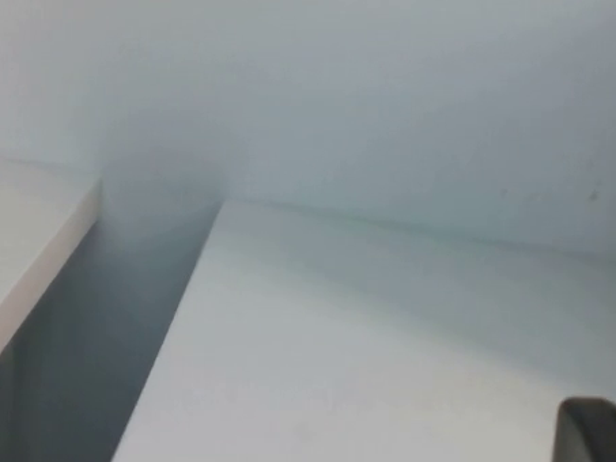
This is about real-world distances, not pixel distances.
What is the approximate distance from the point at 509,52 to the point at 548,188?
109mm

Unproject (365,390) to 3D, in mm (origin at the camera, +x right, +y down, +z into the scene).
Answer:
(31, 87, 444)

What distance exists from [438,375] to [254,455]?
131 millimetres

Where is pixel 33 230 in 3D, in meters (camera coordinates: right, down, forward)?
(-0.184, 0.000, 0.550)

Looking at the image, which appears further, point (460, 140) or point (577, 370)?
point (460, 140)

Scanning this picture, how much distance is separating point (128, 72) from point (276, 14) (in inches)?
4.63

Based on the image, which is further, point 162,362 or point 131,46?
point 131,46

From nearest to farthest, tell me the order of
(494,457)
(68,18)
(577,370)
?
(494,457), (577,370), (68,18)

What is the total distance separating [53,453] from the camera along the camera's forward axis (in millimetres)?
761

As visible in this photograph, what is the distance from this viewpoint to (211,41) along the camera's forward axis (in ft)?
1.922

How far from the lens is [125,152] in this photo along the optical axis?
629 mm

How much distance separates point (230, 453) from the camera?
0.385 meters

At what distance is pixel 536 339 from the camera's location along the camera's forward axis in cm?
51.9

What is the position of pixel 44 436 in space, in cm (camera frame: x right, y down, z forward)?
(-24.3, 19.0, 75.4)

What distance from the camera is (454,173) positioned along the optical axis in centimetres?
61.8

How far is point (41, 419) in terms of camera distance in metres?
0.745

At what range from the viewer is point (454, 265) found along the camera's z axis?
0.594 meters

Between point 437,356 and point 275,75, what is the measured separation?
0.238 meters

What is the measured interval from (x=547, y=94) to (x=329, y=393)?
28.4cm

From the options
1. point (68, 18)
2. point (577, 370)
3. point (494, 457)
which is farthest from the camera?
point (68, 18)

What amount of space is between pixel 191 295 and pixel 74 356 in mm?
255

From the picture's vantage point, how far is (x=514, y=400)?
456 mm

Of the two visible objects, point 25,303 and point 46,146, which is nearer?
point 25,303
